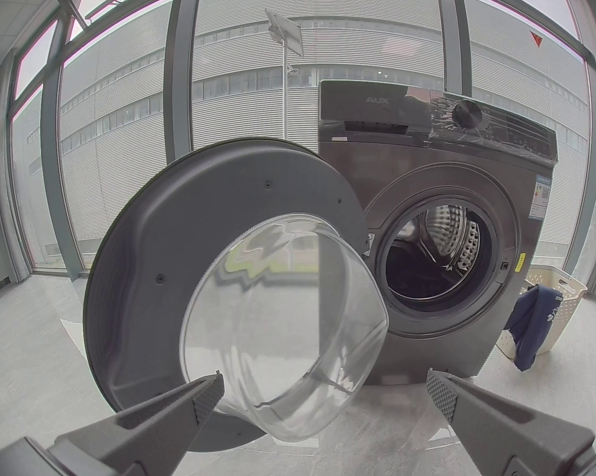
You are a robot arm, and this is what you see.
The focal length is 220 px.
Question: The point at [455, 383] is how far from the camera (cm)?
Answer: around 6.0 cm

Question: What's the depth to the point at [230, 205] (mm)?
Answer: around 193 mm

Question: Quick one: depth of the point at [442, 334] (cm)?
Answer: around 49.4 cm

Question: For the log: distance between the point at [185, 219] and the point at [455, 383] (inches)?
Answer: around 7.8 in

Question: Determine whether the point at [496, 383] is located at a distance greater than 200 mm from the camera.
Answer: yes

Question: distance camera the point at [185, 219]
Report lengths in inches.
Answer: around 6.5 in

